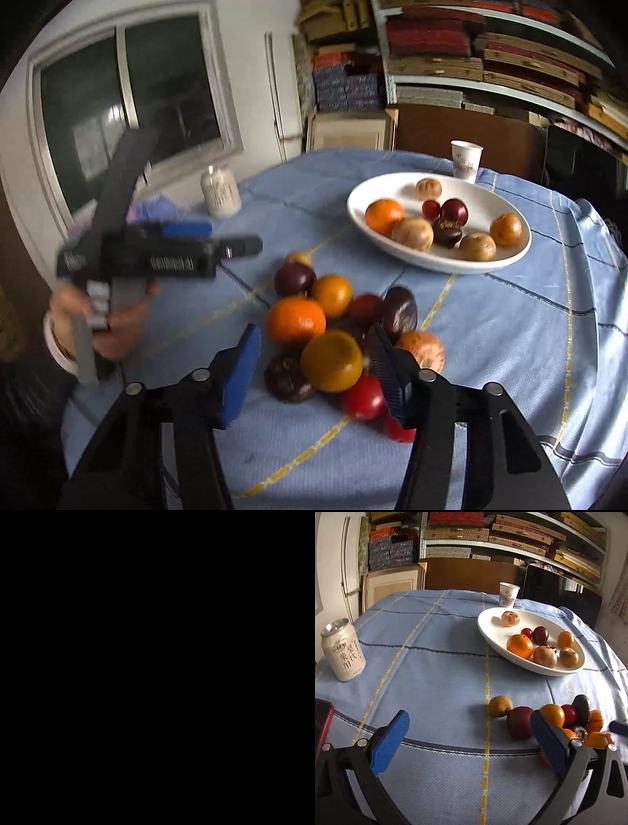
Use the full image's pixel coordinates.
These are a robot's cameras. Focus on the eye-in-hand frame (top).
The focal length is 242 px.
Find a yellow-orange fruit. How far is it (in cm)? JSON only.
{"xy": [331, 367], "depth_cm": 12.4}
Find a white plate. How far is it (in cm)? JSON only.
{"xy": [393, 244], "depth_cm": 22.4}
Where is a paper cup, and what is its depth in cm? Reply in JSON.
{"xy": [466, 160], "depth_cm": 39.8}
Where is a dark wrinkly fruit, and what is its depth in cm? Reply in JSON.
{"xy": [287, 379], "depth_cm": 14.9}
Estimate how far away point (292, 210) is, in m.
0.401
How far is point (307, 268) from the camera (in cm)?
22.6
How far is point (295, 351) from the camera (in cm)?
16.5
